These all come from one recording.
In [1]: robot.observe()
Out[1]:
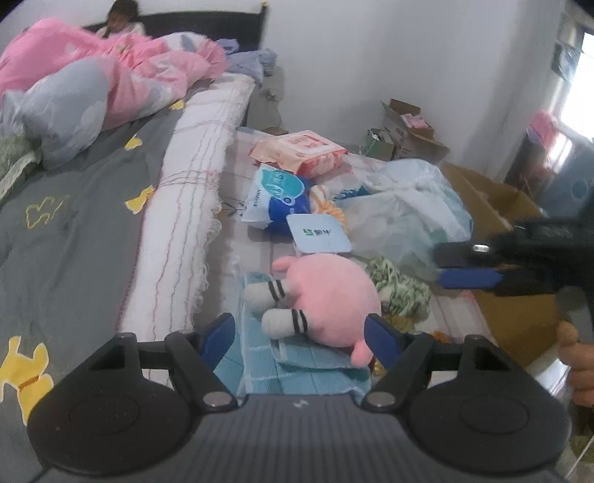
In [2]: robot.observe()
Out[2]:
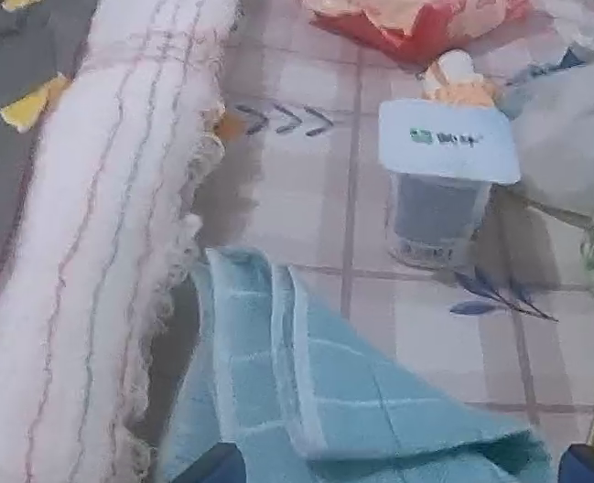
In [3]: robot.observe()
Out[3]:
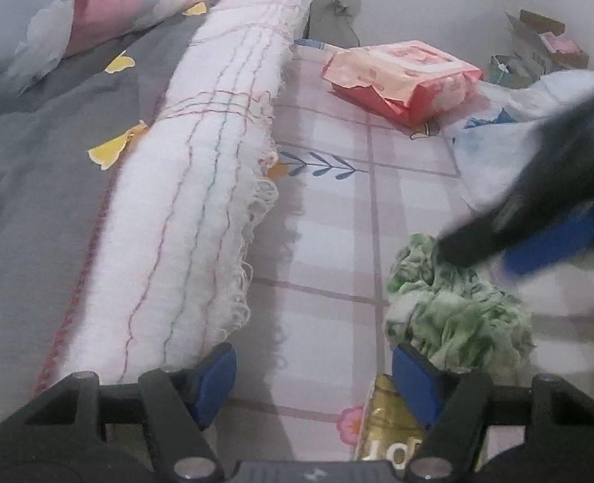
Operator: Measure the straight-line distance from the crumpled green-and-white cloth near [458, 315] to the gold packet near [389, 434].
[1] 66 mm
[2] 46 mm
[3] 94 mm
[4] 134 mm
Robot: 1
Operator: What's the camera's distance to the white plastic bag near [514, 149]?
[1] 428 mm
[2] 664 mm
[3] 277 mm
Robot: 3
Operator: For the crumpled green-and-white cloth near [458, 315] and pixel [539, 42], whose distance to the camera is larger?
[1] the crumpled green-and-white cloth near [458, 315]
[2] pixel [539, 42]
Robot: 2
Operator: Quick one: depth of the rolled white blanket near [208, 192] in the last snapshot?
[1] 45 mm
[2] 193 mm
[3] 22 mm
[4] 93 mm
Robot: 2
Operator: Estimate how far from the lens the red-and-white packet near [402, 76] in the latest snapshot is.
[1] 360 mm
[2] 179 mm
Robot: 1
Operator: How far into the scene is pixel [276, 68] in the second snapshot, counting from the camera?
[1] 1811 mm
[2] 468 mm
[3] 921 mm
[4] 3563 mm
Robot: 2
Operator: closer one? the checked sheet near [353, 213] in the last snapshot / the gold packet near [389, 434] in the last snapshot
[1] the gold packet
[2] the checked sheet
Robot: 1
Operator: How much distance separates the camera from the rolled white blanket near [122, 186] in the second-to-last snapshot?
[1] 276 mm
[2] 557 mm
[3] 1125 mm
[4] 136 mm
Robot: 1
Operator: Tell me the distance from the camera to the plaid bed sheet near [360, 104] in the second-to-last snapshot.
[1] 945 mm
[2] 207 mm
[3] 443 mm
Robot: 3
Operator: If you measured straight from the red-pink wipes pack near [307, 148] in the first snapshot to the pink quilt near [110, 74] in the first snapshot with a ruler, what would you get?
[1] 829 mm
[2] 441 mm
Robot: 2
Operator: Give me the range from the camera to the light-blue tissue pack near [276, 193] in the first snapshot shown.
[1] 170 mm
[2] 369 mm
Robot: 2
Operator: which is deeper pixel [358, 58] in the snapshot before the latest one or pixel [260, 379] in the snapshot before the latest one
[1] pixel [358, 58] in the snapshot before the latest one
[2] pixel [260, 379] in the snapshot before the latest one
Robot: 1
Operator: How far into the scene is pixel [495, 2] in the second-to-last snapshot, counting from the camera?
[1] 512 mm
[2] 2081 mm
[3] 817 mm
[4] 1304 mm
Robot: 1
